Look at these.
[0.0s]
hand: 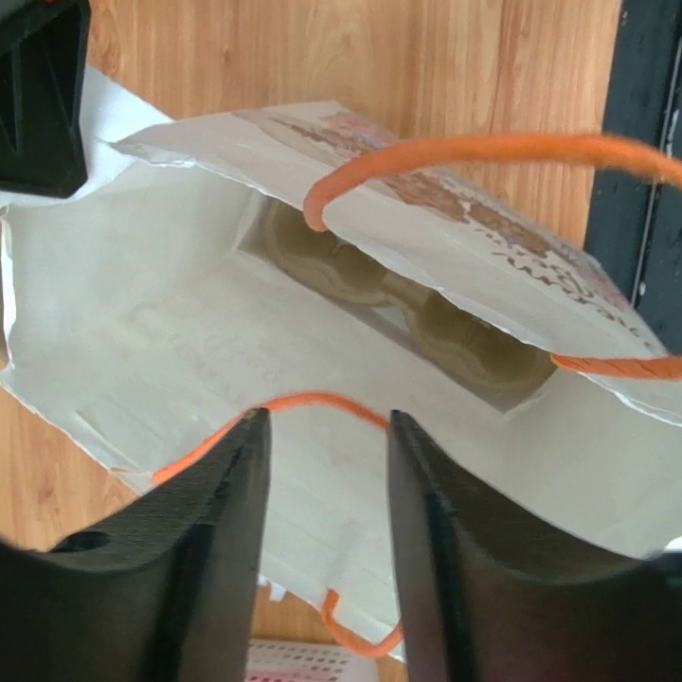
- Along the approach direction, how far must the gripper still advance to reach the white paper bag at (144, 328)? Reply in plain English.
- About 4.3 in, forward only.
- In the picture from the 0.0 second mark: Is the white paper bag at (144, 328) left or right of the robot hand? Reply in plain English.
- Left.
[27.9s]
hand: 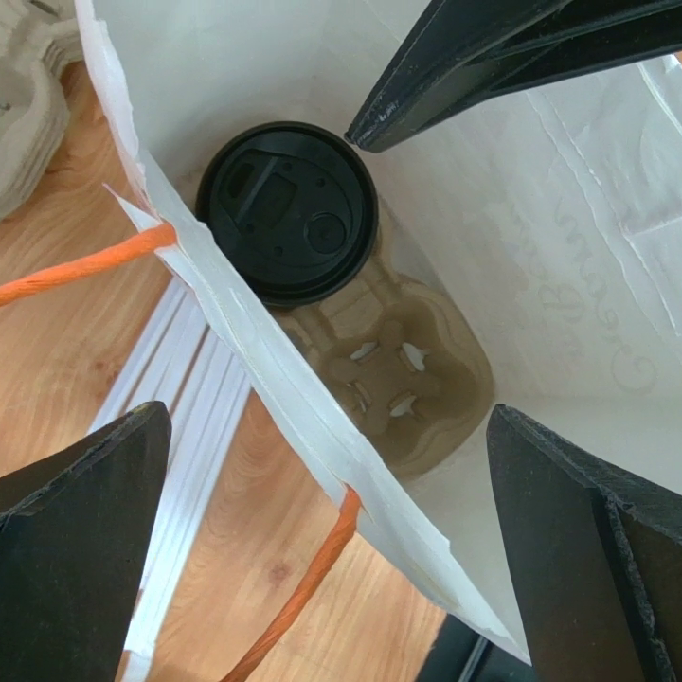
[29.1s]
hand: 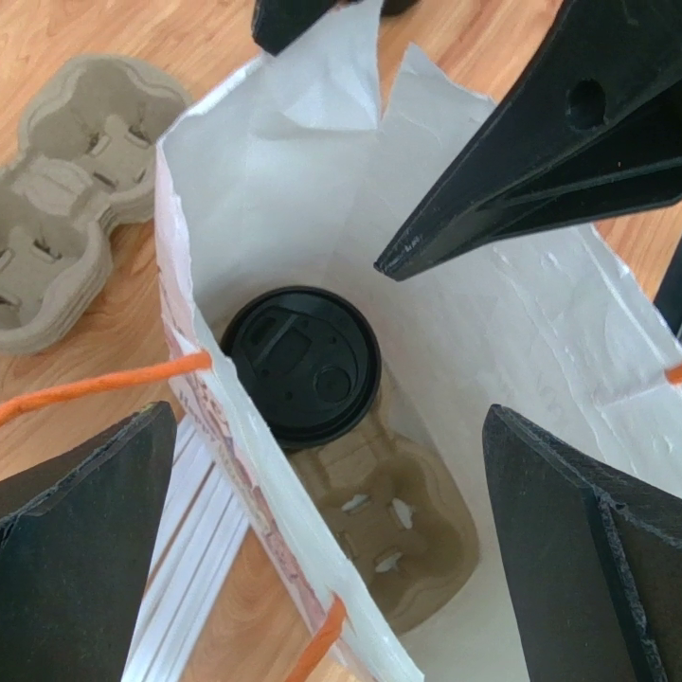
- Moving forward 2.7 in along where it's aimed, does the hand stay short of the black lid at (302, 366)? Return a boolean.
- true
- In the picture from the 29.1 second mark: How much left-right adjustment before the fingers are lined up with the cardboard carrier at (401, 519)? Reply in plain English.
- Approximately 1.8 in to the right.
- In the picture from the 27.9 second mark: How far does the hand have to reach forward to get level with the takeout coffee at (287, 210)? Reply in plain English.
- 6.0 in or so.
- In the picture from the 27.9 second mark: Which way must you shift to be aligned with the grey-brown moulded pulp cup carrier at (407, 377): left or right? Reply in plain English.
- It's right for the grey-brown moulded pulp cup carrier at (407, 377).
